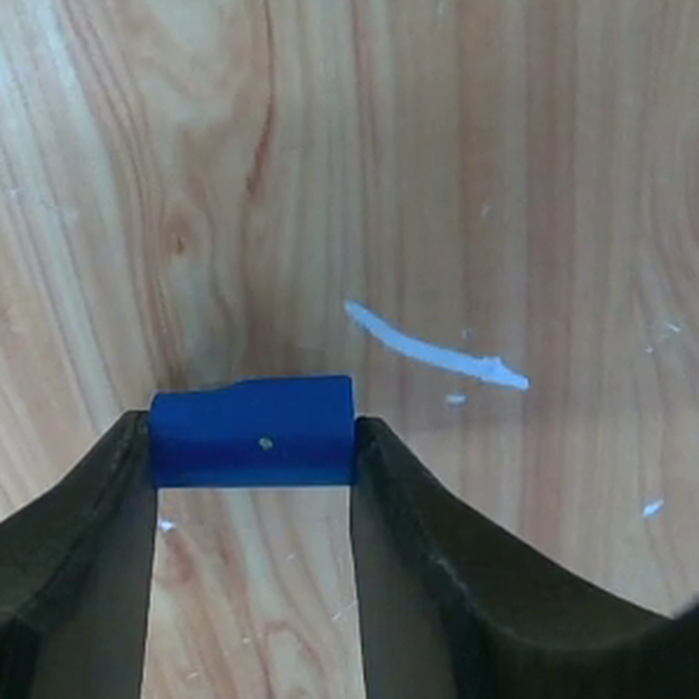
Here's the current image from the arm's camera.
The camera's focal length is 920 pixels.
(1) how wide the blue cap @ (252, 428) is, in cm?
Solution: 1.6 cm
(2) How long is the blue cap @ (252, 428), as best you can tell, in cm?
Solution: 3.1 cm
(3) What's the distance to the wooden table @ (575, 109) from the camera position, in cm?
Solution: 12.2 cm
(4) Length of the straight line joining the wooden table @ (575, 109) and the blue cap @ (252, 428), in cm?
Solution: 6.3 cm
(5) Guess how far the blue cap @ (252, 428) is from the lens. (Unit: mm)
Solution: 135 mm
